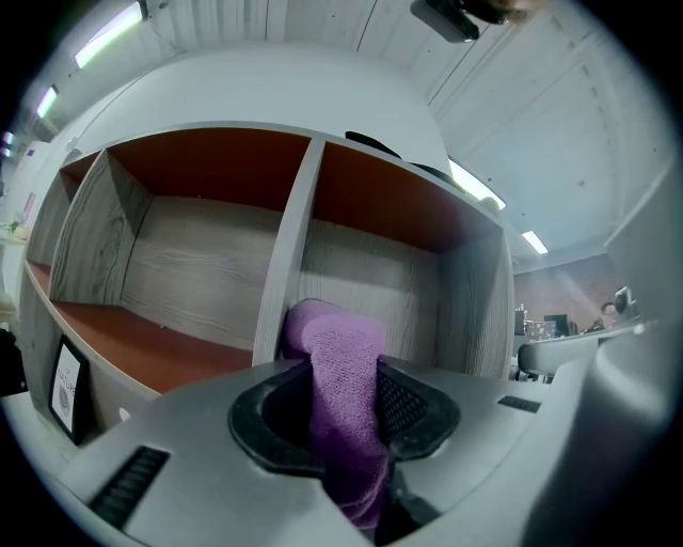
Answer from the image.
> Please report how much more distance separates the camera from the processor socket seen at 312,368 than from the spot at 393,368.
I can't tell, because I don't see any processor socket.
> Does this frame include the shelf? Yes or no?
yes
> Point to the purple cloth, then give the depth in cm.
344,406, 7.3 cm
> What's the camera's distance to the upright divider seen at 287,251?
The depth is 8.6 cm.
